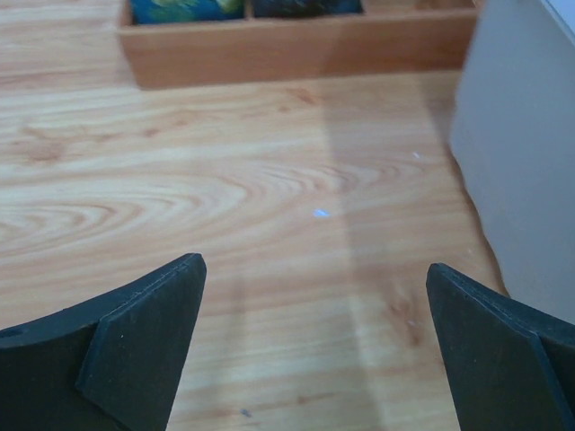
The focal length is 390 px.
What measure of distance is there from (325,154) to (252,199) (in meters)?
0.060

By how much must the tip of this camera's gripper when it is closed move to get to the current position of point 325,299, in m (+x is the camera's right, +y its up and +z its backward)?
(0.010, -0.026, -0.063)

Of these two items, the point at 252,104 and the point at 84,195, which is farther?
the point at 252,104

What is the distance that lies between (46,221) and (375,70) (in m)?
0.254

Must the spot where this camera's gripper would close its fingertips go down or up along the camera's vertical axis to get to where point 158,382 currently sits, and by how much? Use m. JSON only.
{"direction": "down", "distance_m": 0.028}

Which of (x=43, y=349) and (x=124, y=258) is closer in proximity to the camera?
(x=43, y=349)

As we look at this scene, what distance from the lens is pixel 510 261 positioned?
0.199 m

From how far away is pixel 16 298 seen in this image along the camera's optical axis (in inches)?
8.71

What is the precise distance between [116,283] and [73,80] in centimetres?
18.4

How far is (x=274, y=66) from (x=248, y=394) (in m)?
0.226

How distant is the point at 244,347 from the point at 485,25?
0.207m

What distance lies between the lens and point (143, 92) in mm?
305

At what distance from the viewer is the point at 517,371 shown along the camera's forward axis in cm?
7.8

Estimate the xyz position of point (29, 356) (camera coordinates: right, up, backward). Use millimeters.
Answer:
(-41, -23, -65)

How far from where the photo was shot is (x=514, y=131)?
0.177m

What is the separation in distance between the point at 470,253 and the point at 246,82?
8.13 inches

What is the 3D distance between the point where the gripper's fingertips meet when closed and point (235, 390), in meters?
0.086

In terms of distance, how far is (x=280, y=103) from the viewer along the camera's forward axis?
29.4cm

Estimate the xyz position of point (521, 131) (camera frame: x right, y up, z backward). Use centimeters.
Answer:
(10.8, 3.9, -17.1)

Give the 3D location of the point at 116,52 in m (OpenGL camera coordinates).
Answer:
(-0.141, 0.135, -0.331)

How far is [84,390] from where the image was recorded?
7.9 cm

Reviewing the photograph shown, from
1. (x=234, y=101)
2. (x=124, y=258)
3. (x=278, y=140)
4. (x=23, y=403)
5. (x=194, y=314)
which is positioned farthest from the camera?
(x=234, y=101)

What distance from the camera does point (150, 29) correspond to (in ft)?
0.872

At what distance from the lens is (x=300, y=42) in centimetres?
27.9

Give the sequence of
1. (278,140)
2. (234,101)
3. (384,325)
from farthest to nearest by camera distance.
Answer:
(234,101)
(278,140)
(384,325)

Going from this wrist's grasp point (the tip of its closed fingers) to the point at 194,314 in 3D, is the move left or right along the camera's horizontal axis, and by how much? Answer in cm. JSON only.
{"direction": "left", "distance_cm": 4.5}

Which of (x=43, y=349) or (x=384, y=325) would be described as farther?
(x=384, y=325)
